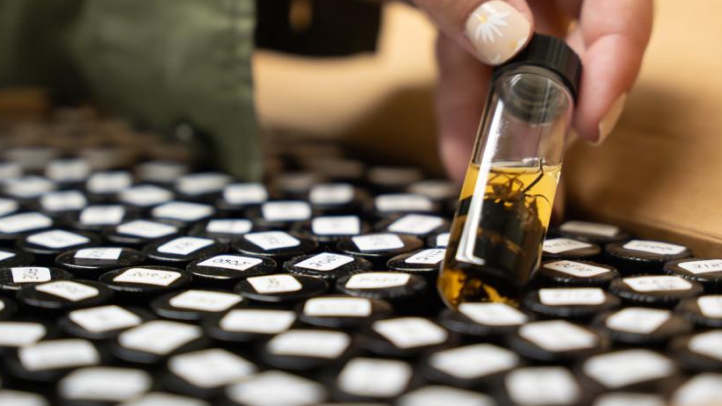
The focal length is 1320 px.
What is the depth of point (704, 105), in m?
0.387
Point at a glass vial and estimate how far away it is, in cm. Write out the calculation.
Pixel: (512, 176)
Endpoints: (474, 300), (551, 37)
Span in pixels = sqrt((551 - 474)**2 + (300 - 37)**2) = 274 px
Actual span ~ 6.5 cm
Distance = focal length * actual span / span in pixels = 1320 * 6.5 / 274 = 31.3 cm
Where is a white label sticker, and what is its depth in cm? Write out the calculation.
Pixel: (627, 367)
Endpoints: (583, 370), (674, 365)
Span in pixels = sqrt((674 - 583)**2 + (370 - 365)**2) = 91 px
Actual span ~ 1.7 cm
Distance = focal length * actual span / span in pixels = 1320 * 1.7 / 91 = 24.7 cm
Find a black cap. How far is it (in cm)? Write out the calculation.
Pixel: (548, 60)
Endpoints: (500, 64), (582, 68)
Span in pixels = sqrt((582 - 500)**2 + (68 - 64)**2) = 82 px
Actual span ~ 2.0 cm
Distance = focal length * actual span / span in pixels = 1320 * 2.0 / 82 = 32.2 cm
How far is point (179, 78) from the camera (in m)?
0.426
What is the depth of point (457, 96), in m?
0.407
